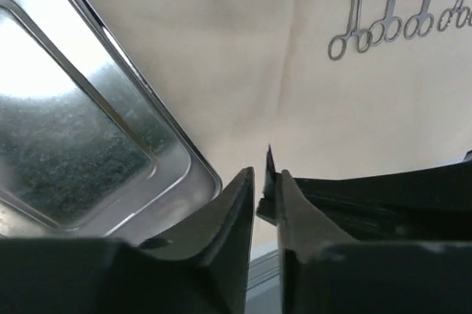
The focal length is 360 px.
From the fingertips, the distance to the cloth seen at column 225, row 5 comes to seventeen centimetres.
